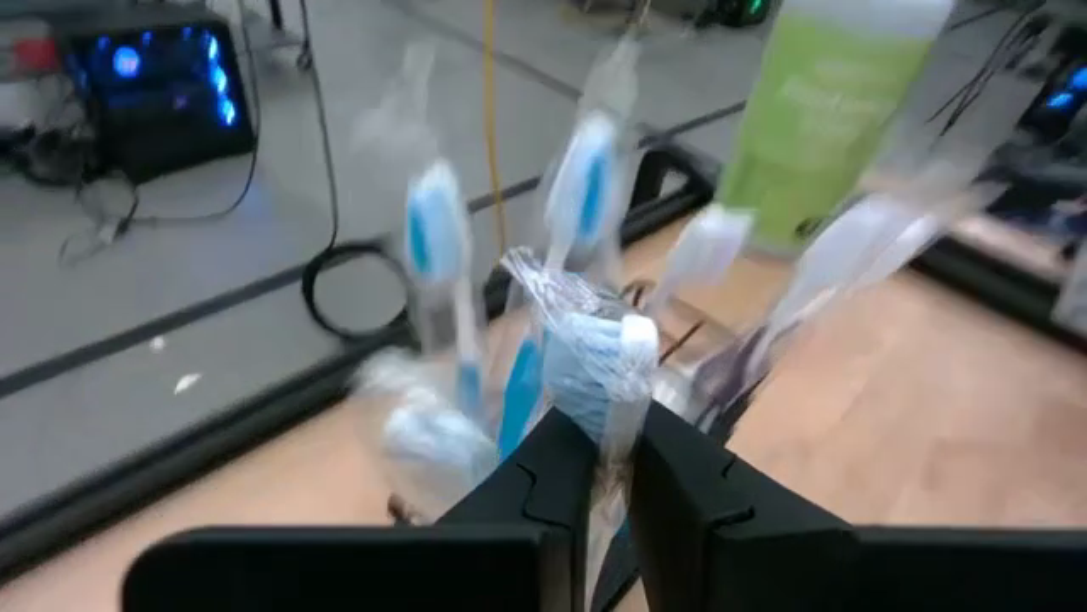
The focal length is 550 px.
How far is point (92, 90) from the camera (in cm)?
168.9
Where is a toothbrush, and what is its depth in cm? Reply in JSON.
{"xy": [707, 247], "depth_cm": 15.4}
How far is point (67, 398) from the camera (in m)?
1.209
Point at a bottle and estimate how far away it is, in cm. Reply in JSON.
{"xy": [846, 50], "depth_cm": 35.5}
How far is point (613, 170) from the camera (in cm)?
12.9
